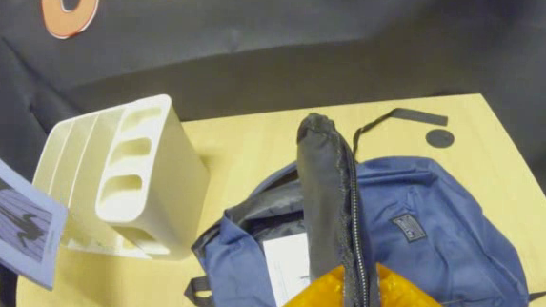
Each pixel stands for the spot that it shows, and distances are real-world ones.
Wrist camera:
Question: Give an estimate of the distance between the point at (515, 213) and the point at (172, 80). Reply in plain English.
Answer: It's about 78.9 centimeters.

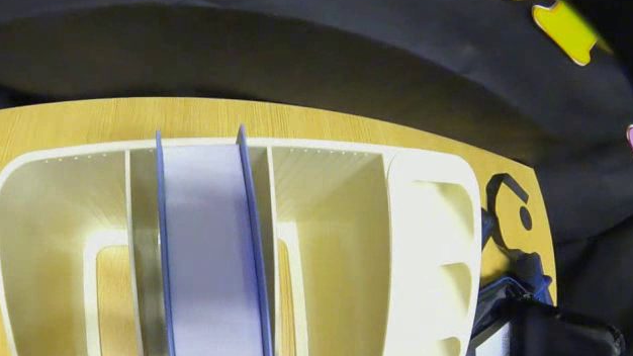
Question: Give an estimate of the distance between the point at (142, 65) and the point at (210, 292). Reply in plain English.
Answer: It's about 32.2 centimeters.

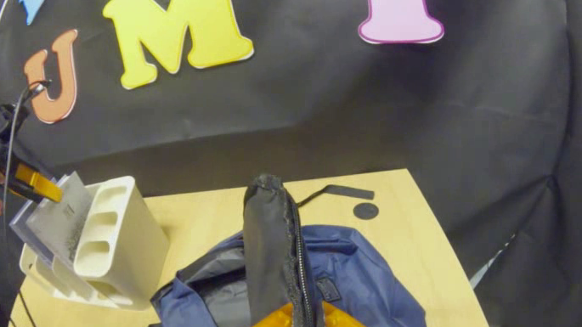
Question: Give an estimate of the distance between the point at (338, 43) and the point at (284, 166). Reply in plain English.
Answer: It's about 36.7 centimeters.

